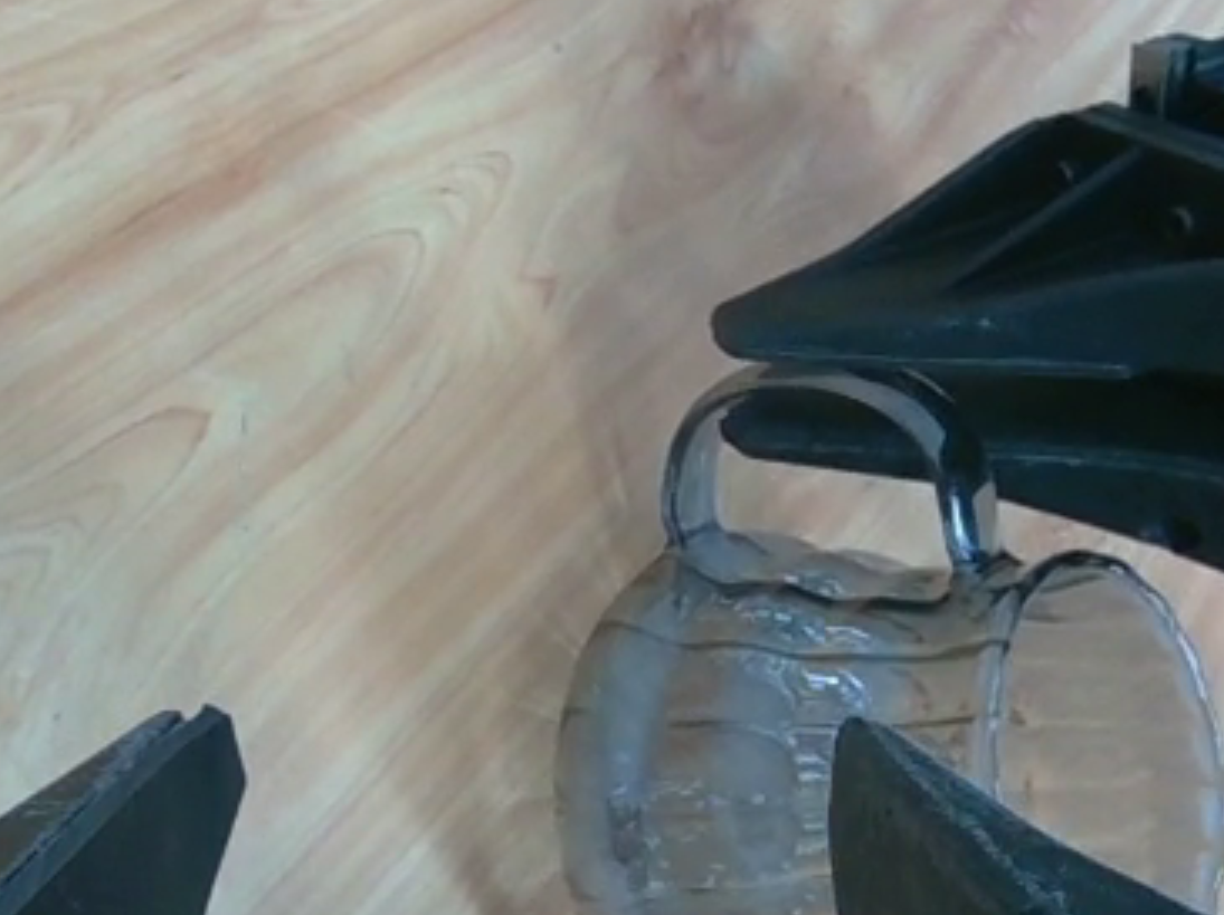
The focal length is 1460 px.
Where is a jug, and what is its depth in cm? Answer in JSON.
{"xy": [772, 638], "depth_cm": 25.9}
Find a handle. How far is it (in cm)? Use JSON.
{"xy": [903, 397], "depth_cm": 25.0}
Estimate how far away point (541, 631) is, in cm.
29.1
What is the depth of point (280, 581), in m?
0.254
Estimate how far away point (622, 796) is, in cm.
27.3
